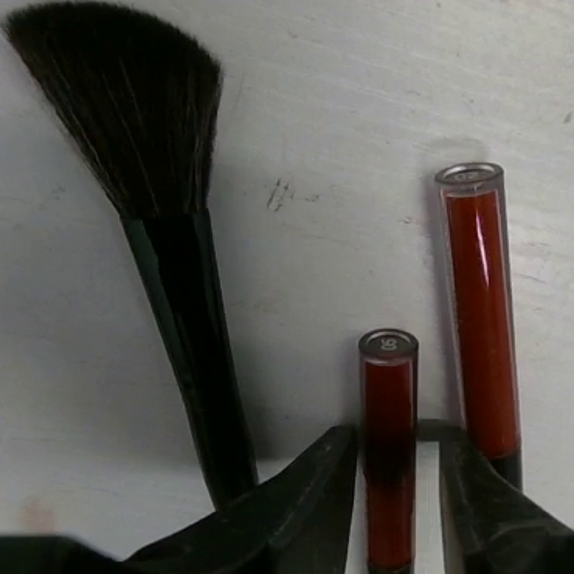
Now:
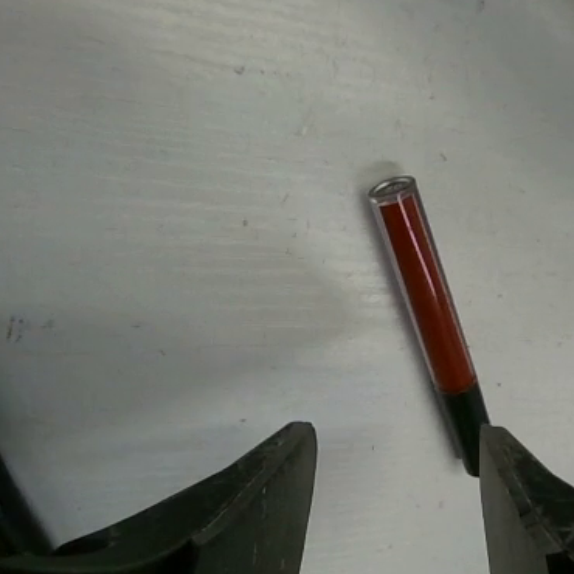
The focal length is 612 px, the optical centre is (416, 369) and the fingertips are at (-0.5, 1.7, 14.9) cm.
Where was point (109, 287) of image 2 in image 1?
[391, 167]
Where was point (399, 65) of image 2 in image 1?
out of view
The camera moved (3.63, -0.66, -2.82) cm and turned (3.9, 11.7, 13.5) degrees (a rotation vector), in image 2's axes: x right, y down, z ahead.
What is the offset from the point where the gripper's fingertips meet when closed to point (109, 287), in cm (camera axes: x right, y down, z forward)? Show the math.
In image 1: (391, 167)
Lens distortion: small
With the camera's turn undone = (391, 167) rotated by (-3.9, -11.7, -13.5) degrees = (223, 232)
Parallax in x = 223 - 109 = 114 px
Pixels from centre = 223 - 416 = -193 px
Depth = (focal length * move right - pixels from centre * move ahead) / parallax = (612 * 3.63 - (-193) * (-2.82)) / 114 = (2221.56 - 544.26) / 114 = 1677.3 / 114 = 14.7 cm
Right of the camera = (x - centre x) * depth / focal length = (109 - 416) * 14.7 / 612 = -7.4 cm
Down from the camera = (y - centre y) * depth / focal length = (287 - 369) * 14.7 / 612 = -2.0 cm
From the fingertips = (right, down, depth) - fingertips = (-7.4, -2.0, 14.7) - (-0.5, 1.7, 14.9) = (-6.9, -3.7, -0.2) cm
Between the fingers? no
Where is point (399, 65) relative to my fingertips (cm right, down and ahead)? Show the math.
In image 1: out of view, so can't triangulate
Depth by eye ≈ 15.1 cm
Right of the camera = (x - centre x) * depth / focal length = (399 - 416) * 15.1 / 612 = -0.4 cm
Down from the camera = (y - centre y) * depth / focal length = (65 - 369) * 15.1 / 612 = -7.5 cm
From the fingertips = (right, down, depth) - fingertips = (-0.4, -7.5, 15.1) - (-0.5, 1.7, 14.9) = (0.1, -9.2, 0.2) cm
Between the fingers? no
